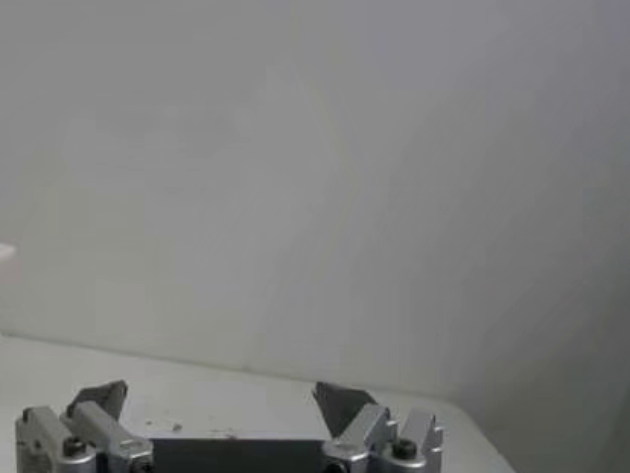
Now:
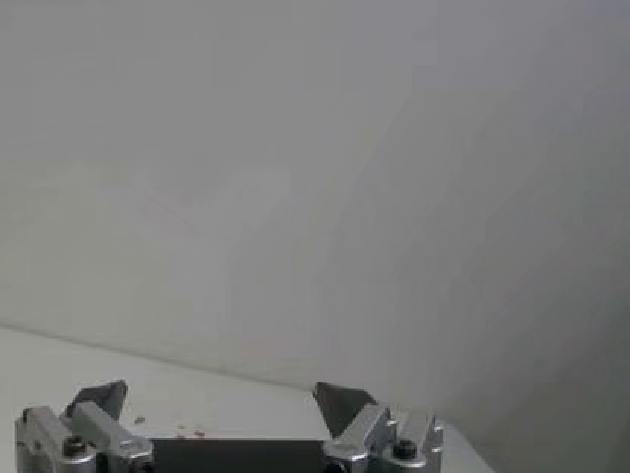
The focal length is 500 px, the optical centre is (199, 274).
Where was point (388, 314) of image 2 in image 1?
[399, 311]
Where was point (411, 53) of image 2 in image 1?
[413, 66]
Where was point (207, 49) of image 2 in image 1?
[216, 71]
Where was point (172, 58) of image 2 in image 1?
[183, 82]
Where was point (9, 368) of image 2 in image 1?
[53, 384]
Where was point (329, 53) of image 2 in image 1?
[334, 70]
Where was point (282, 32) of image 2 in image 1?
[287, 52]
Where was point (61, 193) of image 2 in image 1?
[85, 215]
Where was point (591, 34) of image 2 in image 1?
[587, 38]
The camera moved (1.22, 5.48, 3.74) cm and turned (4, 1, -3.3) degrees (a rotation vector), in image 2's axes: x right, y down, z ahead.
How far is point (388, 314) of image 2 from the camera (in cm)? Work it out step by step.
In image 1: (399, 311)
Lens distortion: small
Without the rotation = (399, 311) rotated by (-4, -1, 3.3) degrees = (387, 357)
Parallax in y = 357 - 314 = 43 px
Pixels from centre = 357 - 274 = 83 px
Depth = (focal length * move down - pixels from centre * move ahead) / parallax = (500 * 5.48 - 83 * 3.74) / 43 = (2740 - 310.42) / 43 = 2429.58 / 43 = 56.5 cm
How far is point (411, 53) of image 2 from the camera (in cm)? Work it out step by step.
In image 1: (413, 66)
Lens distortion: small
Without the rotation = (413, 66) rotated by (-4, -1, 3.3) degrees = (408, 119)
Parallax in y = 119 - 53 = 66 px
Pixels from centre = 119 - 274 = -155 px
Depth = (focal length * move down - pixels from centre * move ahead) / parallax = (500 * 5.48 - (-155) * 3.74) / 66 = (2740 - (-579.7)) / 66 = 3319.7 / 66 = 50.3 cm
